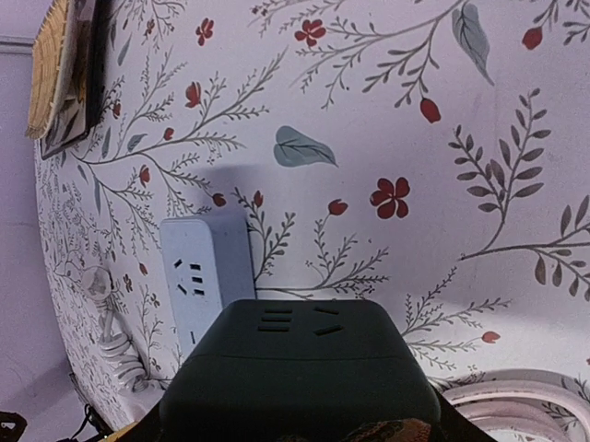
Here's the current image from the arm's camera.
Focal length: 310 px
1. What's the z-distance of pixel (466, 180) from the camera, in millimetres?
Estimated at 100 millimetres.
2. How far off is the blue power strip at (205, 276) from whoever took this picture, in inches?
The blue power strip at (205, 276) sits about 5.5 inches away.
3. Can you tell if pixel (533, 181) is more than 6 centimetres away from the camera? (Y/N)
Y
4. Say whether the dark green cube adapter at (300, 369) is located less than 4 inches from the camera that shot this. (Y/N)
Y
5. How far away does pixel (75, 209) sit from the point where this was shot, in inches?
Roughly 12.1 inches.
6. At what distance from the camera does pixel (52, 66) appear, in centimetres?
Depth: 27.7 centimetres.
